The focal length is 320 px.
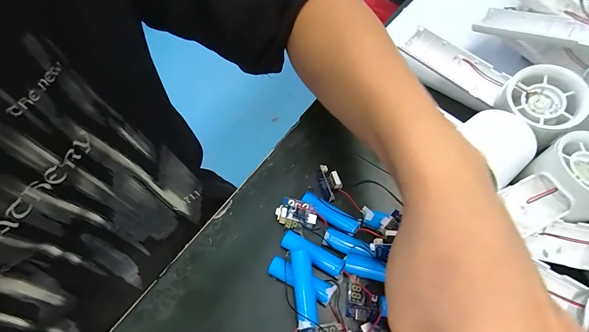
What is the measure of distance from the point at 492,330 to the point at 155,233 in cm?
28.8

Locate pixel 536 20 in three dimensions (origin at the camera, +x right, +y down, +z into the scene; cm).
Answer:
(21.8, -13.1, 29.2)

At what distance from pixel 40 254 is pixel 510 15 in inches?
17.62

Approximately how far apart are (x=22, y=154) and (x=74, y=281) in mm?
135

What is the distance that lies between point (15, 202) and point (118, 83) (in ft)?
0.327

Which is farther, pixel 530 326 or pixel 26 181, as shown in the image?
pixel 26 181

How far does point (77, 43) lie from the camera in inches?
7.80

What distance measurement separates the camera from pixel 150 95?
247mm

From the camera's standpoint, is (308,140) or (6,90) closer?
(6,90)

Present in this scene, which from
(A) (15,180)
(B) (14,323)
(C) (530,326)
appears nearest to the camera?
(C) (530,326)

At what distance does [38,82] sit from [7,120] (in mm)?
27

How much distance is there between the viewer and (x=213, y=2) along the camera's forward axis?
0.716 feet

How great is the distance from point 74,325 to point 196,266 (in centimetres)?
13.3

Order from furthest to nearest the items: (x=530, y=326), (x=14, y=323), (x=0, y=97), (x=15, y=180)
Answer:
1. (x=14, y=323)
2. (x=15, y=180)
3. (x=0, y=97)
4. (x=530, y=326)

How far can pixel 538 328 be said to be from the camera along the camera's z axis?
5.19 inches

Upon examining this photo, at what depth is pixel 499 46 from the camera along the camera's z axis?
349mm

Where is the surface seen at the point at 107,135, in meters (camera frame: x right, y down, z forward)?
(-0.142, -0.023, 0.247)

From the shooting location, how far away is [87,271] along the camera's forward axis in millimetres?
283

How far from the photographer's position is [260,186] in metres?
0.290

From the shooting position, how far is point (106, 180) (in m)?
0.264

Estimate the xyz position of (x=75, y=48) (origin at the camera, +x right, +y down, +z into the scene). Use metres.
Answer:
(-0.134, -0.072, 0.199)

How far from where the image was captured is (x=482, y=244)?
14.3 cm

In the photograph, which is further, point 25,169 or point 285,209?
point 285,209
